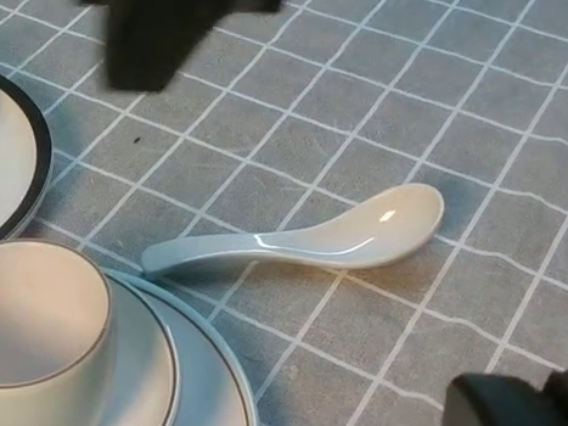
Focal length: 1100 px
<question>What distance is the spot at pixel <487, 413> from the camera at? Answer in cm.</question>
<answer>11.0</answer>
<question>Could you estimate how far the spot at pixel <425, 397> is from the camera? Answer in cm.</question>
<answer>49.7</answer>
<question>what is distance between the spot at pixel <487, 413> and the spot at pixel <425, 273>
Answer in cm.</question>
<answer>44.3</answer>
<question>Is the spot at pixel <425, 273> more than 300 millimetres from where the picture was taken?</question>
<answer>Yes.</answer>
